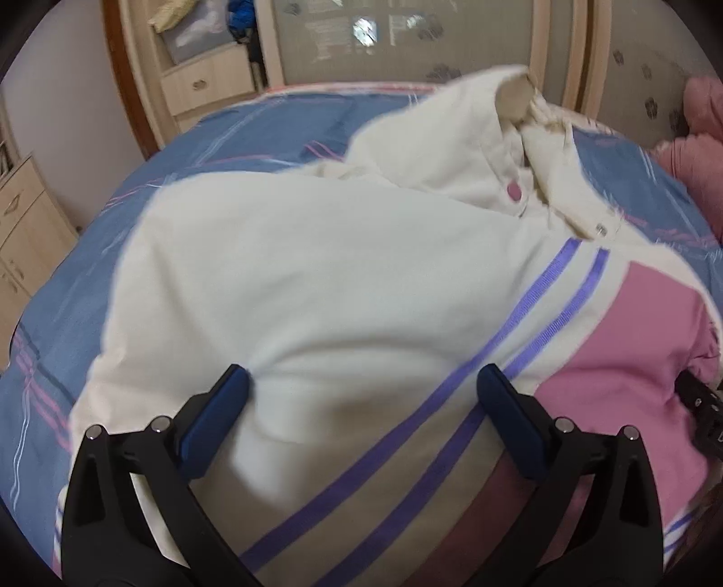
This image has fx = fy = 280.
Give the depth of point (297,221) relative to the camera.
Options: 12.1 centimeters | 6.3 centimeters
12.1 centimeters
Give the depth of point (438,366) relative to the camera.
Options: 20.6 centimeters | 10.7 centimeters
10.7 centimeters
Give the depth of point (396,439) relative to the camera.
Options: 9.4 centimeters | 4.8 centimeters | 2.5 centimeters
9.4 centimeters
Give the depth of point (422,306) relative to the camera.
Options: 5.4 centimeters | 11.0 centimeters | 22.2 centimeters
11.0 centimeters
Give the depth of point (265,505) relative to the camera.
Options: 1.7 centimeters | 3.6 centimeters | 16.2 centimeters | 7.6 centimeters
7.6 centimeters
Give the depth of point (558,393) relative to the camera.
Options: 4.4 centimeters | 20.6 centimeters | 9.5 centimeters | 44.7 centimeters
9.5 centimeters
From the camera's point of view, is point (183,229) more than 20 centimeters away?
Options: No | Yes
No
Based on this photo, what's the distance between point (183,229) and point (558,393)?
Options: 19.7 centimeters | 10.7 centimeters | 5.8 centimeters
19.7 centimeters
